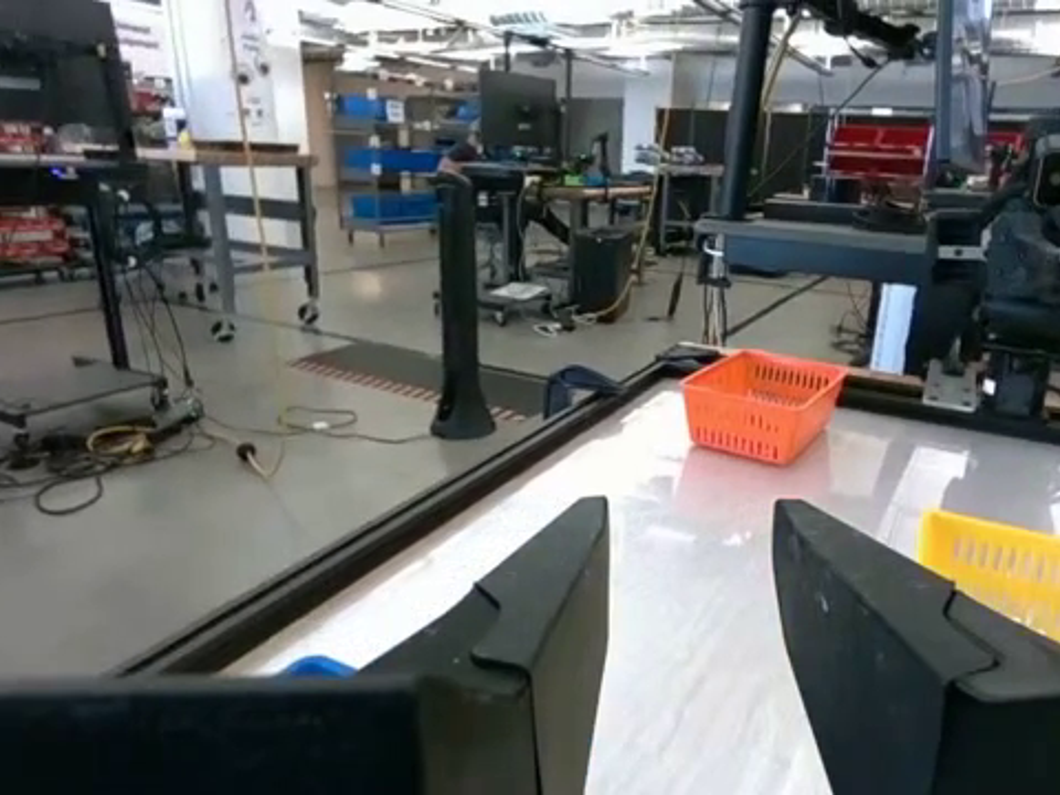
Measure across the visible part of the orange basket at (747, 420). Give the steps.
Physical size ~ 13.0 cm
Edge pixels: (683, 393), (827, 418)
Apparent size = sqrt((827 - 683)**2 + (418 - 393)**2) = 146 px
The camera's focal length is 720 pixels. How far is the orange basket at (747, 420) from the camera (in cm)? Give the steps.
Distance from the camera = focal length * physical size / apparent size = 720 * 13.0 / 146 = 64.1 cm
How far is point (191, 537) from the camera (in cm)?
209.7
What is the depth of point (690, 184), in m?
5.772
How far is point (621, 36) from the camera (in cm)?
514.2
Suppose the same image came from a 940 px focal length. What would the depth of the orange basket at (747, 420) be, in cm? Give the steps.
Distance from the camera = focal length * physical size / apparent size = 940 * 13.0 / 146 = 83.7 cm
